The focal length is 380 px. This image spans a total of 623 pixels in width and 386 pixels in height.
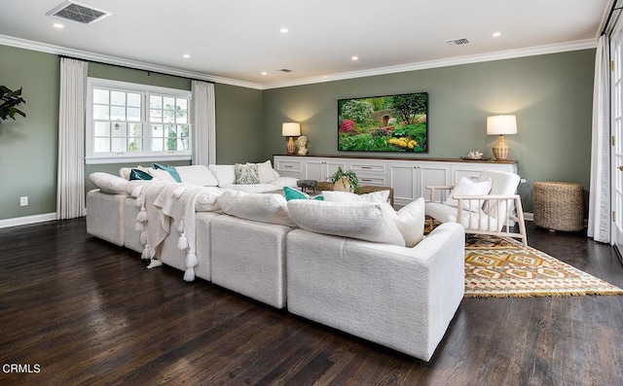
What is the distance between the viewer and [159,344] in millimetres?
2115

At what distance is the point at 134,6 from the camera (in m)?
3.78

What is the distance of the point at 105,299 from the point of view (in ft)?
8.95

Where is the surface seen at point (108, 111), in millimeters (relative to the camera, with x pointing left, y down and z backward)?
(3239, -1305, -6094)

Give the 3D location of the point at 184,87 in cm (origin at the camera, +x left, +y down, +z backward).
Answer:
(236, -197, -709)

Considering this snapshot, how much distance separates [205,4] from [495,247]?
3.86m

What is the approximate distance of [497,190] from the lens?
4.14 m

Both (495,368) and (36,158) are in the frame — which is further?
(36,158)

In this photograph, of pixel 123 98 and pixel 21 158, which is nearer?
pixel 21 158

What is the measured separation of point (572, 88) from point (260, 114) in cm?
581

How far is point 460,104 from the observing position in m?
6.02

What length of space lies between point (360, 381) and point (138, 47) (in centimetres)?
529

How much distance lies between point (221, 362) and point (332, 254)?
0.81 meters

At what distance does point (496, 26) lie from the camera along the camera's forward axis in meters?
4.39

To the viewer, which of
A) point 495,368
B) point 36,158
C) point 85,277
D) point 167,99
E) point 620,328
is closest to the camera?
point 495,368

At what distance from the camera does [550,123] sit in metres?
5.29

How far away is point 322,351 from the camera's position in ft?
6.72

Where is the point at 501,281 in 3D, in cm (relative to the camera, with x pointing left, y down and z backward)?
(-152, 71, -305)

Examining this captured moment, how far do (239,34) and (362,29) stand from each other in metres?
1.50

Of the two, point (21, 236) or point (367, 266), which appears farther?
point (21, 236)

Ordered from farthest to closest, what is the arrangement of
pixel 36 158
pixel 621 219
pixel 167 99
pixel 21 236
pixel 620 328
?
pixel 167 99 > pixel 36 158 > pixel 21 236 > pixel 621 219 > pixel 620 328

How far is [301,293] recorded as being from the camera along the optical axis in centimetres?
236

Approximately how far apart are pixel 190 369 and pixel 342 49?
4710 mm
